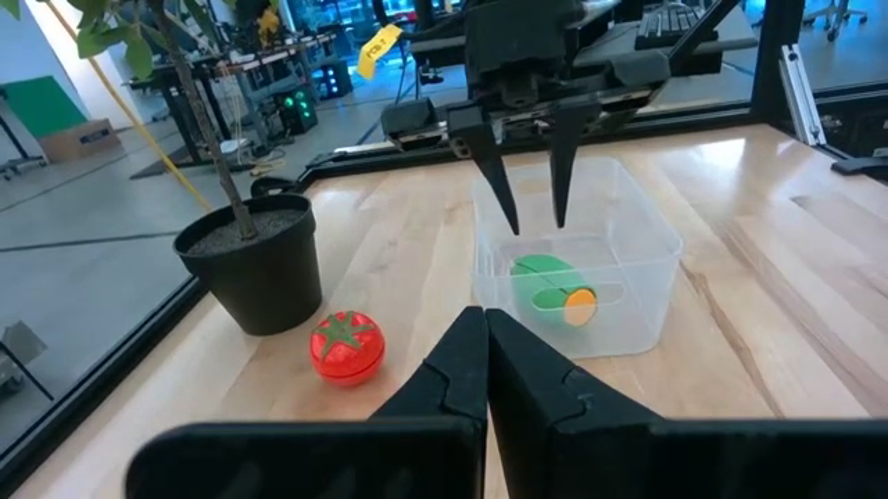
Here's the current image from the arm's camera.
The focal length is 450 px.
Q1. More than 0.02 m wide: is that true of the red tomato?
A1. yes

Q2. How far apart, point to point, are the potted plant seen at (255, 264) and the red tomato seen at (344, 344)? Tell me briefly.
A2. Around 0.108 m, point to point.

